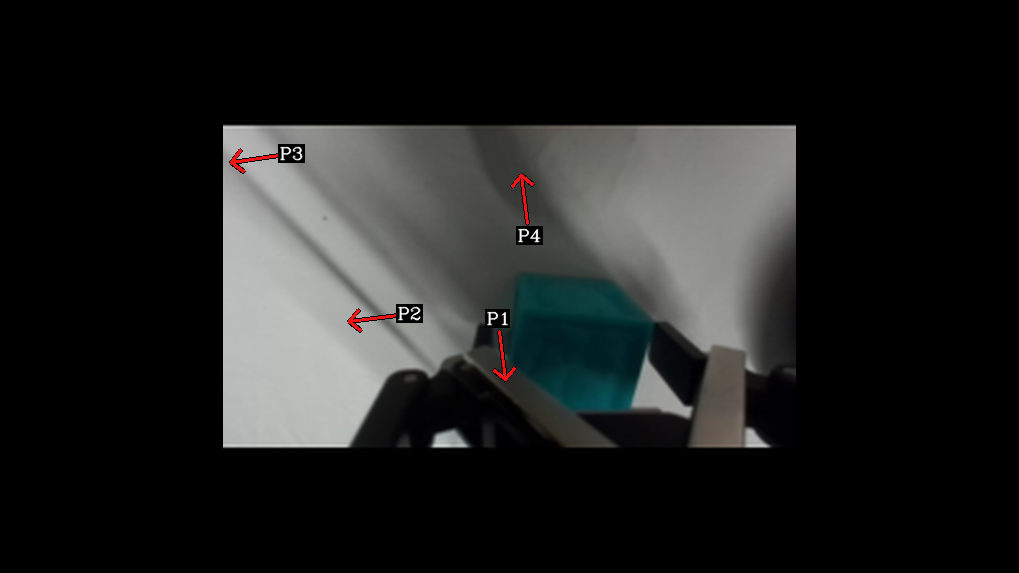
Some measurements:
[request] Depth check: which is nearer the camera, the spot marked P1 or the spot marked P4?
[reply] spot marked P1
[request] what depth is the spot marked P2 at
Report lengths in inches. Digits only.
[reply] 7.0
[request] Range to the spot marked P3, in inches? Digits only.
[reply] 5.9
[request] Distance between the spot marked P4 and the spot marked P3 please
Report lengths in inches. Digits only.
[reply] 5.5
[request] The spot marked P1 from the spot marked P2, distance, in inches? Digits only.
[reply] 4.8
